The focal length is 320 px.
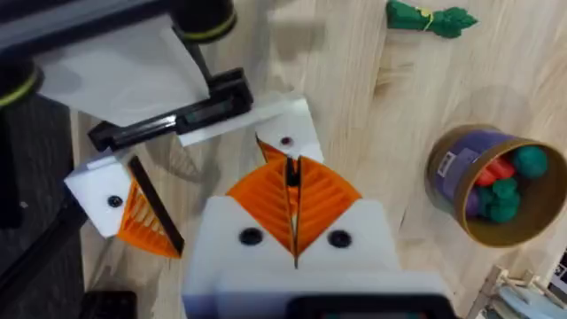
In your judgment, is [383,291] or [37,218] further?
[37,218]

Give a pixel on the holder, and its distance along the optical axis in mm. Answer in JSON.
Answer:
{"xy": [452, 190], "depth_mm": 392}

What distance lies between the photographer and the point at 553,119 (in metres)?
0.468

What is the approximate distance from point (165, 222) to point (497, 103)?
44.6cm

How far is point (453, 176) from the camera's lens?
0.394 metres

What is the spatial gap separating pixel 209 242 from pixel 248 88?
11.1cm

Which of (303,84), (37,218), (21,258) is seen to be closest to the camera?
(21,258)

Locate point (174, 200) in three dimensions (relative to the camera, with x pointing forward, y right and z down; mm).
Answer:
(426, -148, 61)

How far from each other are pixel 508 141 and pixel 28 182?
1.505 meters

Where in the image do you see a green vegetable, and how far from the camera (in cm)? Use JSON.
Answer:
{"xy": [429, 16], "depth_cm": 37.2}

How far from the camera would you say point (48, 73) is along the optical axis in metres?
0.114

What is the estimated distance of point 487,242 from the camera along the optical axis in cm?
40.7

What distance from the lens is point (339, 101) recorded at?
1.347 feet

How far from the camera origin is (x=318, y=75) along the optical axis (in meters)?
0.396

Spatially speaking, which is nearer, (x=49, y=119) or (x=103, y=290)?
(x=103, y=290)

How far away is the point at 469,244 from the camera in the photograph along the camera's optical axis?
1.717 feet

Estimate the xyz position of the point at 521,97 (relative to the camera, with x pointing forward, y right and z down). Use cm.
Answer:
(44.8, 32.4, -7.8)

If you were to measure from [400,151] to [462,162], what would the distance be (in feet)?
0.269

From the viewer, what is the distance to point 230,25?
0.097m

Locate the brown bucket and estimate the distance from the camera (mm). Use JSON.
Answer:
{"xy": [496, 181], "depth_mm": 413}
